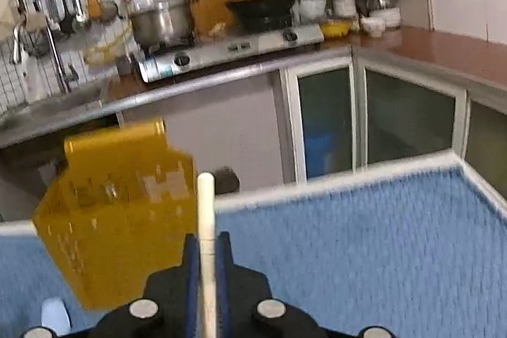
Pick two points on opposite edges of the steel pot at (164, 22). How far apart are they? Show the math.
Real size: about 23.3 cm
Opposite edges: (132, 27), (193, 16)
Size in pixels = sqrt((193 - 132)^2 + (27 - 16)^2) = 62 px
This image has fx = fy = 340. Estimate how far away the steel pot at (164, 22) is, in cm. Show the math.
Depth = focal length * real size / size in pixels = 340 * 23.3 / 62 = 127.8 cm
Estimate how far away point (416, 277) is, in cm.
28.1
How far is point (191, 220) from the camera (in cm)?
27.9
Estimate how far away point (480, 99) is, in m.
0.676
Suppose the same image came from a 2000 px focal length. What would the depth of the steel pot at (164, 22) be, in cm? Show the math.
Depth = focal length * real size / size in pixels = 2000 * 23.3 / 62 = 751.6 cm
